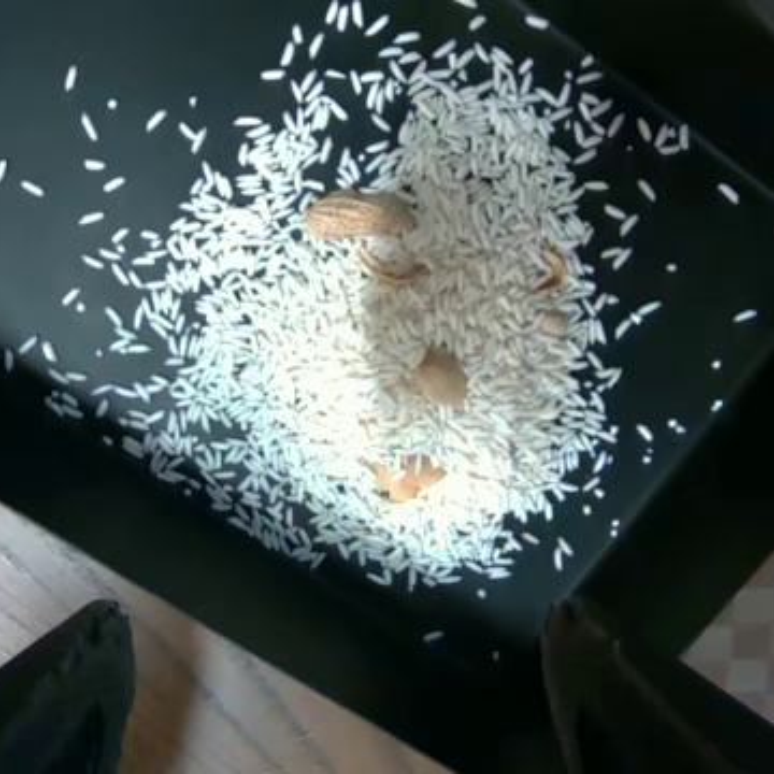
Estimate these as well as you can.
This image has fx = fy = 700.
To line up with the rice scraps at x=370, y=368, the gripper must shift right.
Along the tool axis, the rice scraps at x=370, y=368 sits beyond the tool tip by 10.9 cm.
